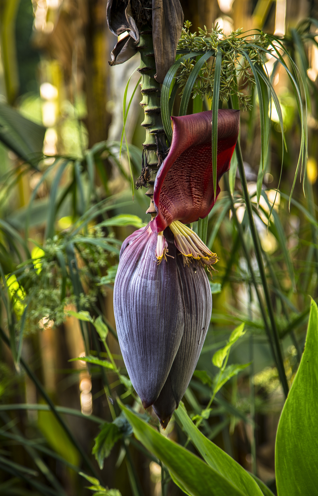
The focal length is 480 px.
How far back from the lens is the green leaf @ (216,117), in inches? -> 20.7 inches.
